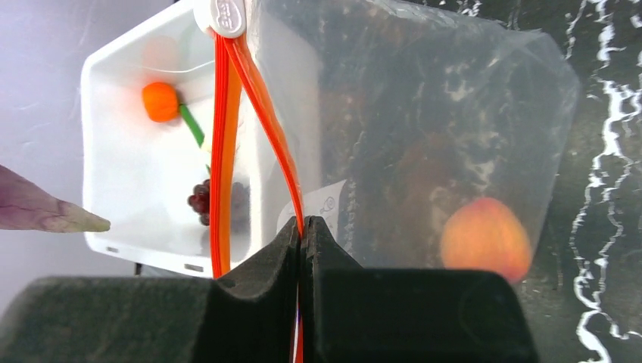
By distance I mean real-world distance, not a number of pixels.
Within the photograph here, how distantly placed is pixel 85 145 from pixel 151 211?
0.504 ft

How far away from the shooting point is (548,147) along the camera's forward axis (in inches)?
11.72

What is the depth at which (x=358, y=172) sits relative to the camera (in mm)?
412

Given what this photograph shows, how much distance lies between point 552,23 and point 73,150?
0.722 metres

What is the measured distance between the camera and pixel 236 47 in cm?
10.3

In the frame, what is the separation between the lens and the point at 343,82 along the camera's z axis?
0.423 m

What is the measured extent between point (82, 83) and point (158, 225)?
0.882 feet

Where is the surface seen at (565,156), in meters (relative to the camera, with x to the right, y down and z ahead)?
(0.218, -0.025, 0.291)

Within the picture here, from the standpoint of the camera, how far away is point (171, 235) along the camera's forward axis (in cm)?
57.6

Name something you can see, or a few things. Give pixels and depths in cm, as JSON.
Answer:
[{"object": "orange fruit", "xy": [160, 102], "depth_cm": 57.8}]

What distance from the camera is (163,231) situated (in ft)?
1.915

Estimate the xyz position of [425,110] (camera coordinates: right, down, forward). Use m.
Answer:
(0.115, -0.082, 0.363)

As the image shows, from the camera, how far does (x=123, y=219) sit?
0.570m

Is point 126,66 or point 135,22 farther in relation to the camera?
point 135,22

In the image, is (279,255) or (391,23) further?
(391,23)

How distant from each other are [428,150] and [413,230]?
0.091 m

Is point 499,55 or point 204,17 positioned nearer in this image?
point 204,17

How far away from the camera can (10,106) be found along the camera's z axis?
0.509 meters
